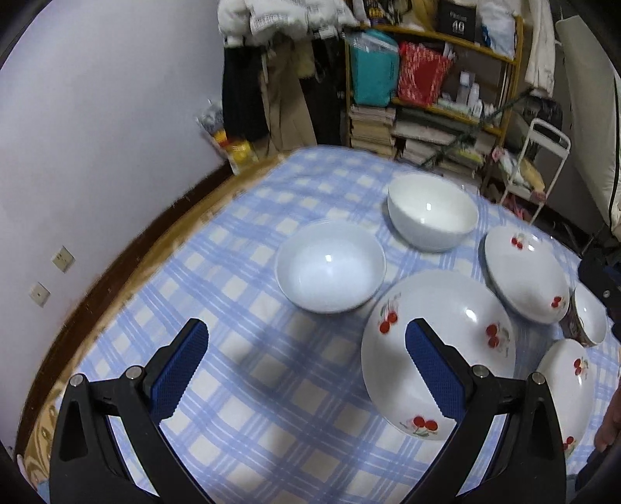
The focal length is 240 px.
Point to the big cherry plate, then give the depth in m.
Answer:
(453, 330), 0.223 m

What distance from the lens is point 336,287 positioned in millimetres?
271

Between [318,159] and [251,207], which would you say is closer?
[251,207]

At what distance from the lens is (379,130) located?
0.889 meters

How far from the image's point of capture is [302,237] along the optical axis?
0.863 ft

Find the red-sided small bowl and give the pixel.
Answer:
(590, 315)

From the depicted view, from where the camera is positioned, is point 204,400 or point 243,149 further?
point 243,149

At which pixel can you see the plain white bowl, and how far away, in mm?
(432, 211), 328 mm

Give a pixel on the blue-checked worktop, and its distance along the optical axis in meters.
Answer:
[248, 371], 0.219 meters

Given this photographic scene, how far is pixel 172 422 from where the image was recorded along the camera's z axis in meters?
0.177

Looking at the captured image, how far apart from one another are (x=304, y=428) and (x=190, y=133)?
3.778ft

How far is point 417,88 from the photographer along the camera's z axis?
2.264 ft

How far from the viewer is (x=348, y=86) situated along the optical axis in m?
0.800

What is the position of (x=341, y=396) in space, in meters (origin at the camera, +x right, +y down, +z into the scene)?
(0.033, 0.139, 0.201)

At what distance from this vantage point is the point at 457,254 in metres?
0.287

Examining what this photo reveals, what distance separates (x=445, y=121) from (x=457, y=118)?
6.0 centimetres

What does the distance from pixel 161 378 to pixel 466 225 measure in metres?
0.356

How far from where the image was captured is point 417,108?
2.558ft

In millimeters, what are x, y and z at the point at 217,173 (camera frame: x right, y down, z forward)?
(-472, -417, 1158)

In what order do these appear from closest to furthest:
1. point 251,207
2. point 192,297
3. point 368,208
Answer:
1. point 192,297
2. point 368,208
3. point 251,207

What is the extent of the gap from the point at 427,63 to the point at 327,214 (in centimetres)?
79.9
